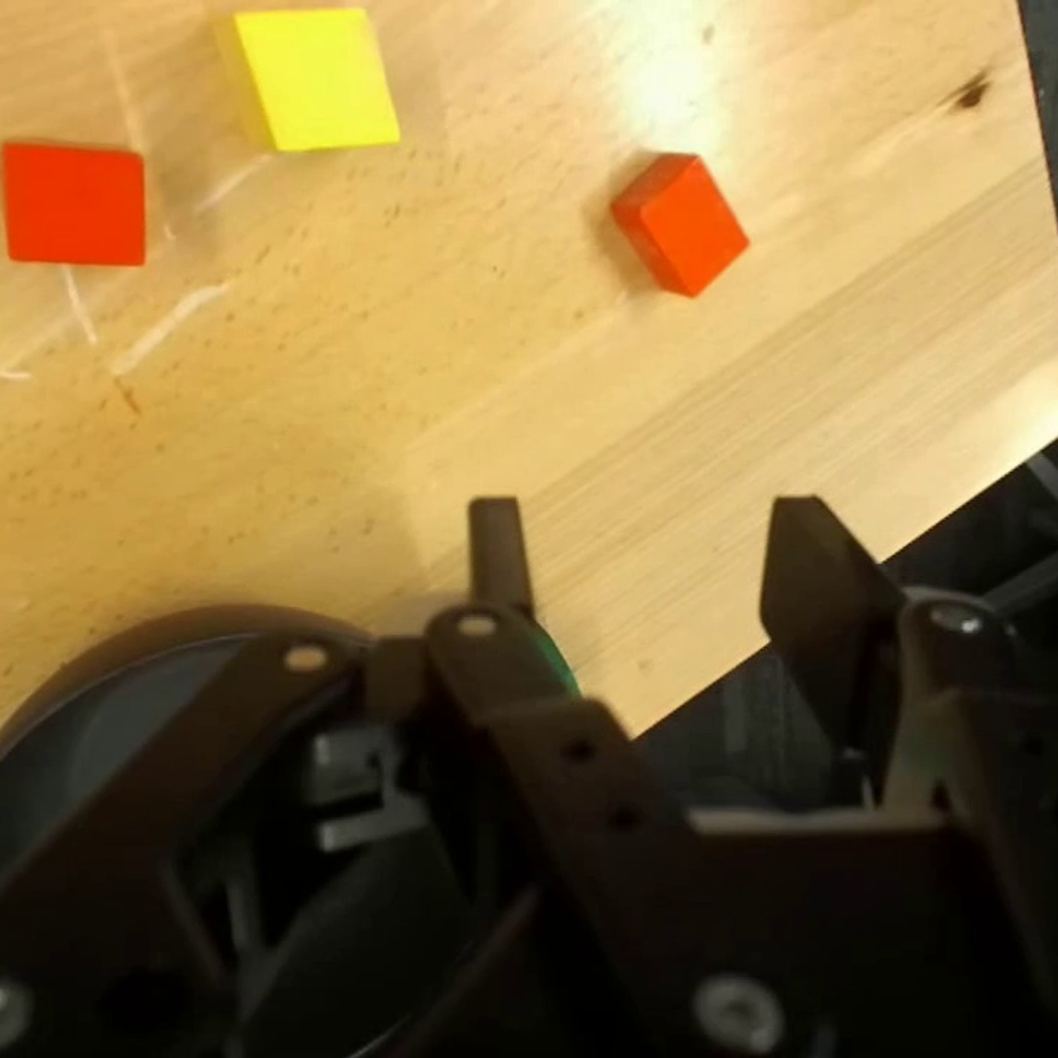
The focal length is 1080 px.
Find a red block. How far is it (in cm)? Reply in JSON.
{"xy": [75, 185], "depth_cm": 26.5}
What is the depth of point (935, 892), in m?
0.09
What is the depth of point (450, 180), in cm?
33.2
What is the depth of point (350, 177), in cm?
32.1
